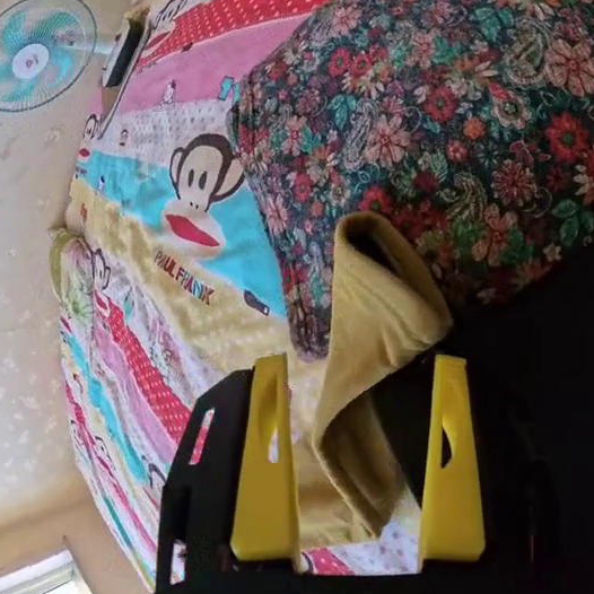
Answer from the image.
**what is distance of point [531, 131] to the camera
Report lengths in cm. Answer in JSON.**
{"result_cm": 13.1}

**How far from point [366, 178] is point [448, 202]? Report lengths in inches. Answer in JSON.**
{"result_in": 2.3}

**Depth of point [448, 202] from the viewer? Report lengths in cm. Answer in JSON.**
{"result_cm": 17.0}

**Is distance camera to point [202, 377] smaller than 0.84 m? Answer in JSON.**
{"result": true}

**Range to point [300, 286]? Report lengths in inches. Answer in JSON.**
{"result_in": 10.6}

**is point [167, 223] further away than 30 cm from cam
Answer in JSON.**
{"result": true}

